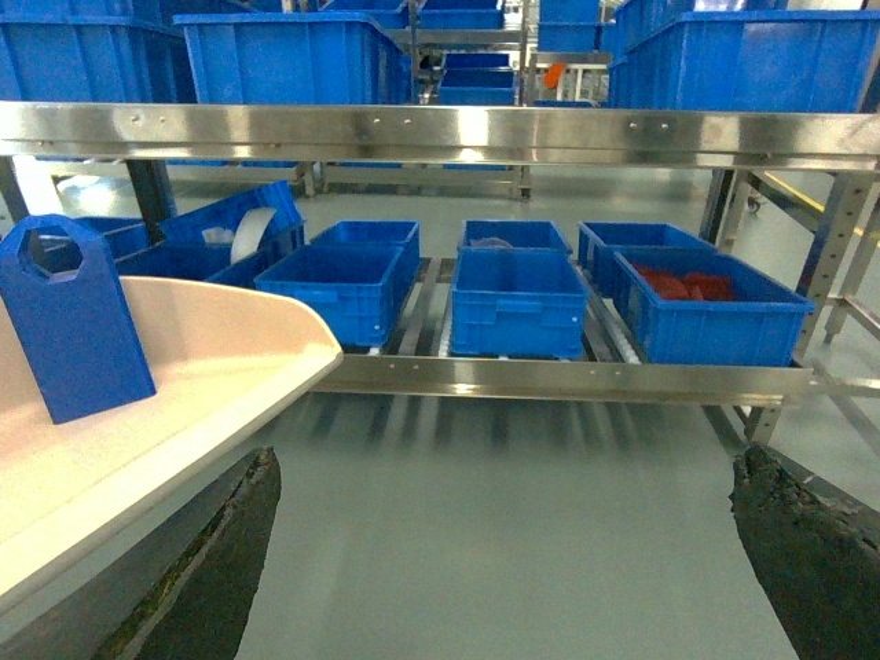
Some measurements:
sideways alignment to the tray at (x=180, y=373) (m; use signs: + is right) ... -0.156
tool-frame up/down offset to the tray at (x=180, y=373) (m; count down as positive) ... 0.094
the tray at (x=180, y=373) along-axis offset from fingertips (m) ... 0.168
